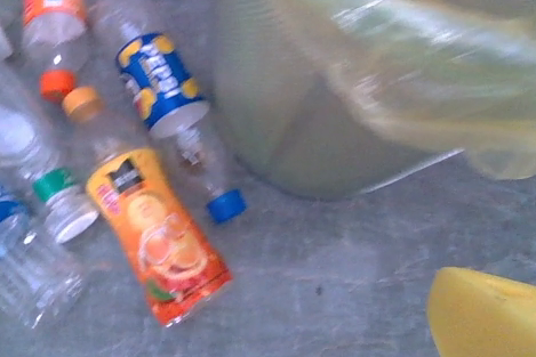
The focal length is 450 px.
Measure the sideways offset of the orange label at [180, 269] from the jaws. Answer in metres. left 0.019
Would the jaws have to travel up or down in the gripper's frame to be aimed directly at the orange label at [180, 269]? down
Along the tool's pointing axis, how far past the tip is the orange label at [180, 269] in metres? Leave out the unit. 0.168
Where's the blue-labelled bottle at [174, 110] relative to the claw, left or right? left
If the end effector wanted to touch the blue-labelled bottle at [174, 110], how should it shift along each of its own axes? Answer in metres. left 0.027, then down 0.082, then forward 0.268
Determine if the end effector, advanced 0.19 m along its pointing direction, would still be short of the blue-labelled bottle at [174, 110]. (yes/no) Yes
